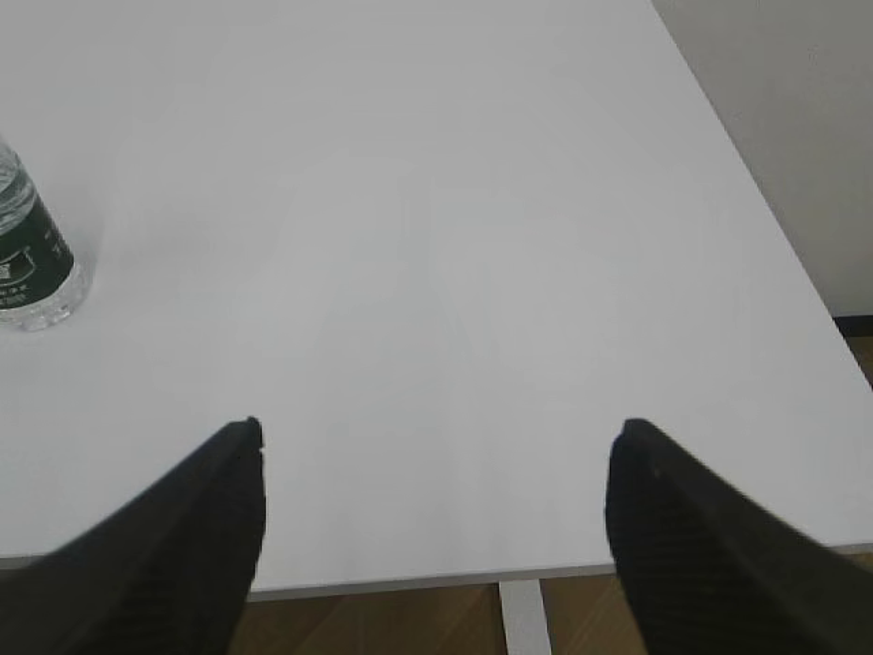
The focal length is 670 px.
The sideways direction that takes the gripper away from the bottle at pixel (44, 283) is right.
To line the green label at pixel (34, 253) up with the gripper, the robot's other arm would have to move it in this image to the right.
